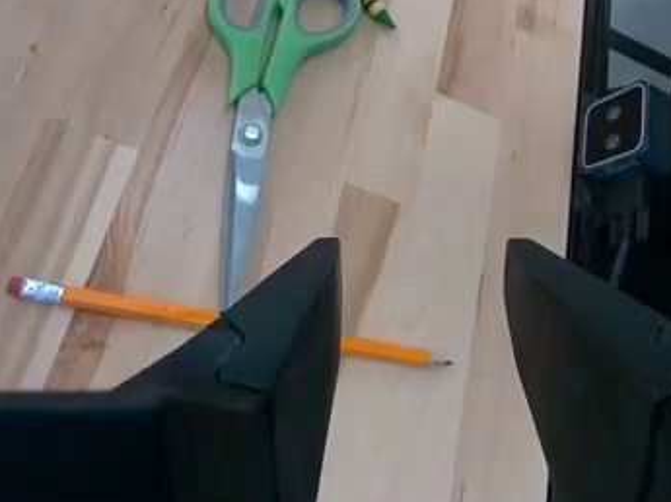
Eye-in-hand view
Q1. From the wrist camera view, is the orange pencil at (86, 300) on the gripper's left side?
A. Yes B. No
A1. A.

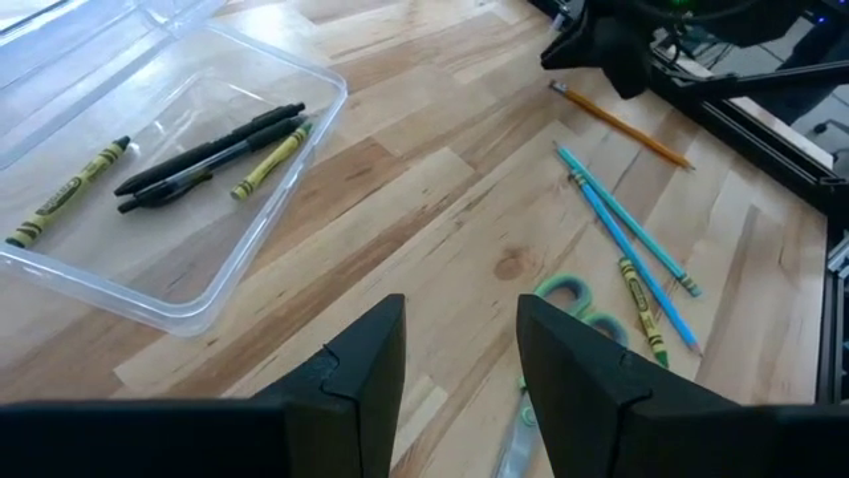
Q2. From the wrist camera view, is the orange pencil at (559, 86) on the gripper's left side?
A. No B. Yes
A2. A.

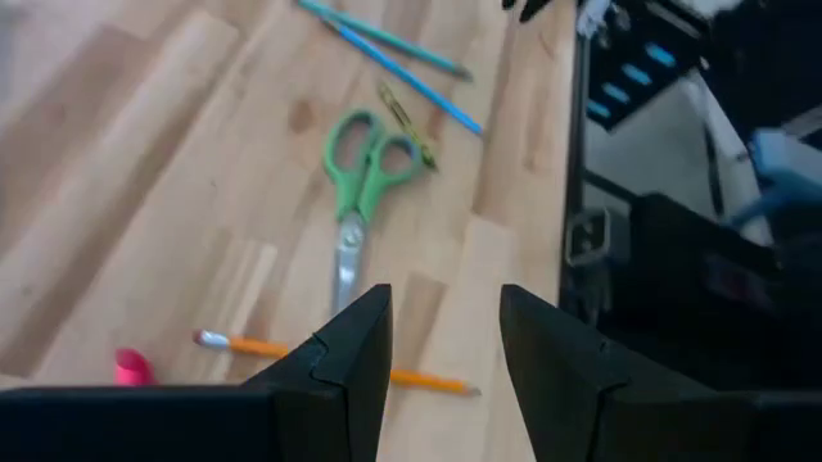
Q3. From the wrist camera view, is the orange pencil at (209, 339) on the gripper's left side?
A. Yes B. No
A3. A.

